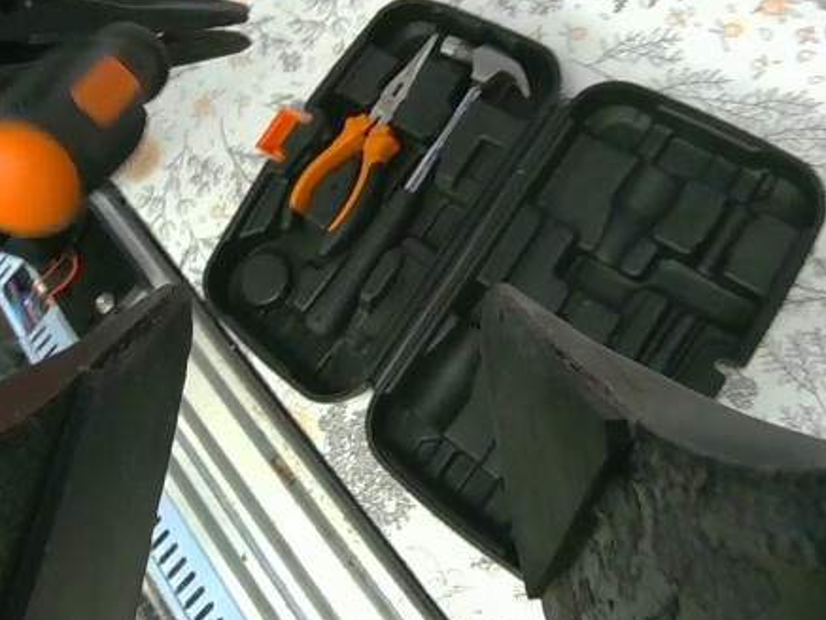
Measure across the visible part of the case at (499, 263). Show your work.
Actual size ≈ 24.5 cm
Edge pixels: (367, 429), (641, 87)
Size in the image = √((641 - 367)² + (429 - 87)²) = 438 px
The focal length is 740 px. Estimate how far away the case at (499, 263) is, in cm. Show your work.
Depth = focal length × actual size / size in the image = 740 × 24.5 / 438 = 41.4 cm
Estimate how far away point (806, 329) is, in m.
0.37
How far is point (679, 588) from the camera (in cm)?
6.6
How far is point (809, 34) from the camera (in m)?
0.41
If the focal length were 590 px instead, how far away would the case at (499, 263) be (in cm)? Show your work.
Depth = focal length × actual size / size in the image = 590 × 24.5 / 438 = 33.0 cm
